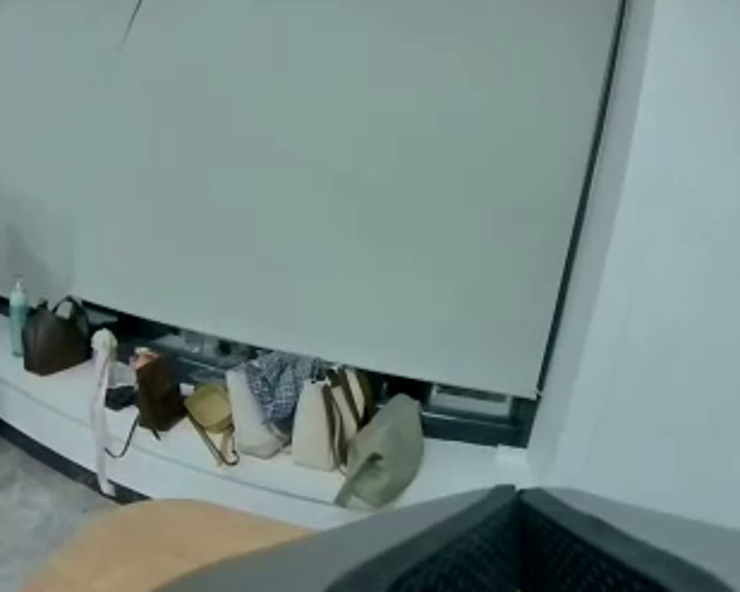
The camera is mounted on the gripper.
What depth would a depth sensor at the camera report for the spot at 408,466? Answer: 91.6 centimeters
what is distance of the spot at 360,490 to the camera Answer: 84.3 centimeters
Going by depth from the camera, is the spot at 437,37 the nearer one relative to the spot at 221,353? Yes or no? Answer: Yes
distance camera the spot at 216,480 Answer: 97.5 centimeters
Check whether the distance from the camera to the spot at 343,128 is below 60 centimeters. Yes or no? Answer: No
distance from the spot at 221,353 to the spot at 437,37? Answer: 129.1 centimeters
